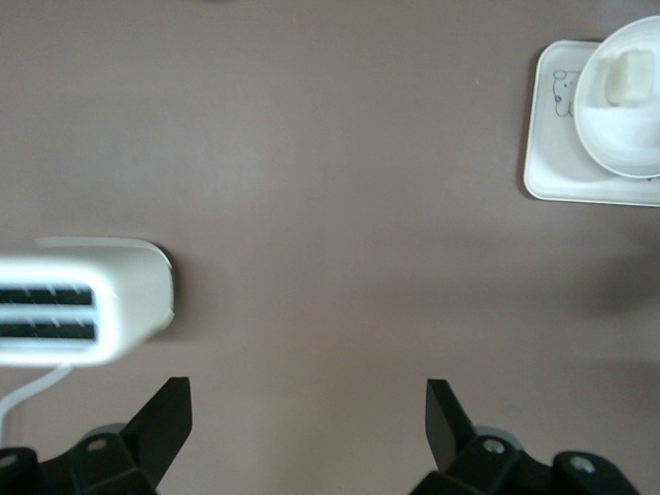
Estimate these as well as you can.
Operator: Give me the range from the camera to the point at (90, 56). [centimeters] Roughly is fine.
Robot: approximately 57 centimeters
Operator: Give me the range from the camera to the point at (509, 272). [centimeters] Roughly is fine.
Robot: approximately 61 centimeters
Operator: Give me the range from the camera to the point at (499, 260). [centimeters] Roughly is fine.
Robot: approximately 61 centimeters
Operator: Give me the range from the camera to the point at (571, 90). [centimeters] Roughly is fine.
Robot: approximately 58 centimeters
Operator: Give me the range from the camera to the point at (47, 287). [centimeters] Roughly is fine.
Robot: approximately 47 centimeters
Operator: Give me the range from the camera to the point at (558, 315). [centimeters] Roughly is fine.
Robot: approximately 62 centimeters
